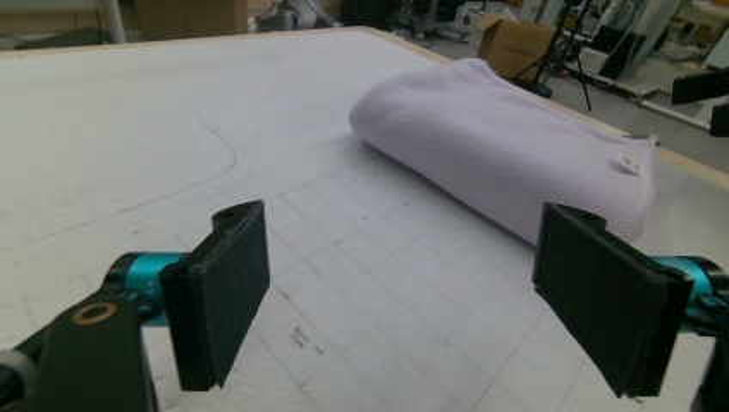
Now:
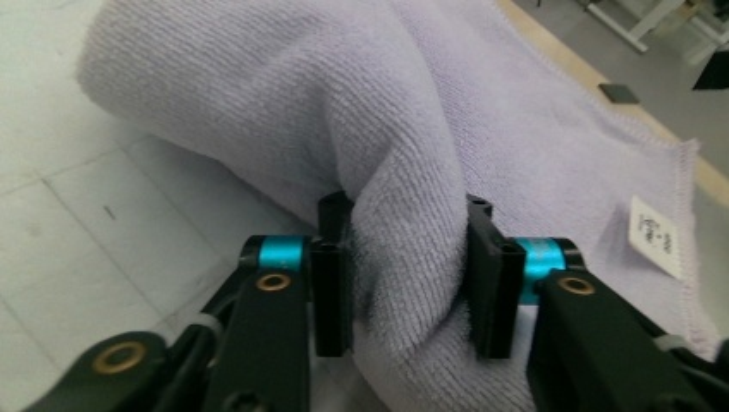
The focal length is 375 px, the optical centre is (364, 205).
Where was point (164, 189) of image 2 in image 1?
[389, 171]
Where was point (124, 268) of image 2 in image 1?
[385, 191]
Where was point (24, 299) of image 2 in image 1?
[359, 196]
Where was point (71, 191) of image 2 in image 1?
[359, 171]
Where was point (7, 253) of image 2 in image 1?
[349, 185]
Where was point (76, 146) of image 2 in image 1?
[355, 159]
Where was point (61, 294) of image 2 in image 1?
[368, 196]
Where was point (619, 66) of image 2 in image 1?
[694, 147]
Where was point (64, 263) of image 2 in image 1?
[366, 188]
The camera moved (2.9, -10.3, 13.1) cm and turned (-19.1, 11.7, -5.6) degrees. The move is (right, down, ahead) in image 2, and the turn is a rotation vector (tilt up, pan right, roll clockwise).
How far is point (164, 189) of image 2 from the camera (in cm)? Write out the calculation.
In image 1: (389, 171)
Lens distortion: small
With the camera's turn undone = (389, 171) rotated by (19.1, -11.7, 5.6) degrees = (320, 34)
Shift in x = 320 - 164 = 156 px
Pixels from centre = 320 - 364 = -44 px
Depth = (focal length * move right - pixels from centre * move ahead) / shift = (375 * 2.9 - (-44) * 13.1) / 156 = (1087.5 - (-576.4)) / 156 = 1663.9 / 156 = 10.7 cm
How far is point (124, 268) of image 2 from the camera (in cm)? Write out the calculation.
In image 1: (385, 191)
Lens distortion: small
With the camera's turn undone = (385, 191) rotated by (19.1, -11.7, 5.6) degrees = (314, 57)
Shift in y = 57 - 268 = -211 px
Pixels from centre = 57 - 205 = -148 px
Depth = (focal length * move down - pixels from centre * move ahead) / shift = (375 * (-10.3) - (-148) * 13.1) / (-211) = (-3862.5 - (-1938.8)) / (-211) = -1923.7 / (-211) = 9.1 cm
